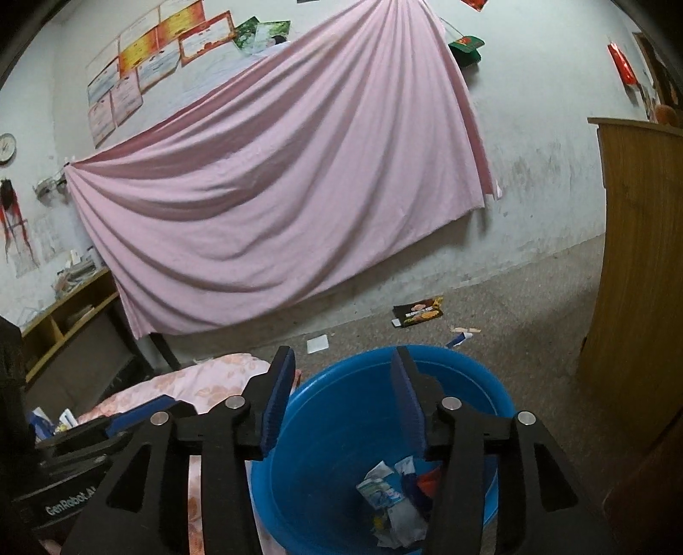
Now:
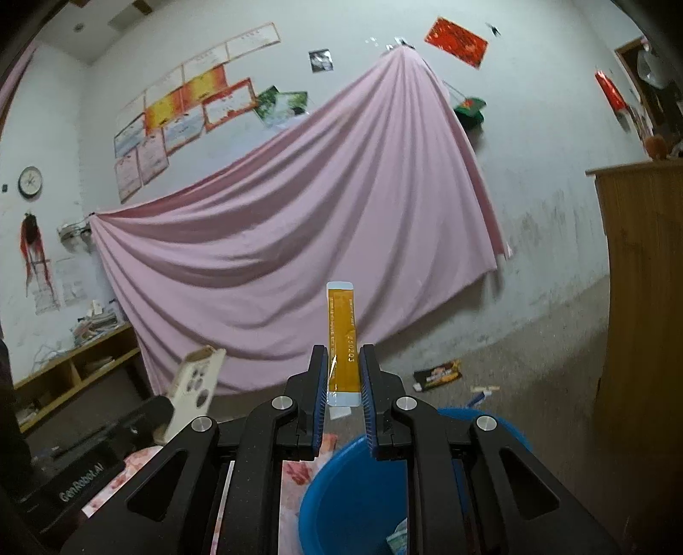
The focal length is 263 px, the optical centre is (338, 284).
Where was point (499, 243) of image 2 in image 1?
[488, 183]
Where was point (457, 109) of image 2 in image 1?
[452, 44]
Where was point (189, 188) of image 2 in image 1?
[163, 122]
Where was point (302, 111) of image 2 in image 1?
[283, 40]
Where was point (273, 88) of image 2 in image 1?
[254, 18]
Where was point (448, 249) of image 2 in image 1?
[433, 182]
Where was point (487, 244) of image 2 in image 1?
[476, 181]
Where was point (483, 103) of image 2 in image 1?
[481, 43]
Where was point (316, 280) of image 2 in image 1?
[294, 207]
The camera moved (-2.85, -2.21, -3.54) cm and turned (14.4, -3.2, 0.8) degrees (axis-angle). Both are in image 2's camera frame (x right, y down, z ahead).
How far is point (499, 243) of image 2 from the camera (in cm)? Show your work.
In image 1: (488, 183)
Lens distortion: too large to triangulate
Estimated depth ≈ 91.1 cm
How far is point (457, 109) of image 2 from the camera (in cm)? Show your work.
In image 1: (452, 44)
Lens distortion: too large to triangulate
Estimated depth ≈ 84.3 cm
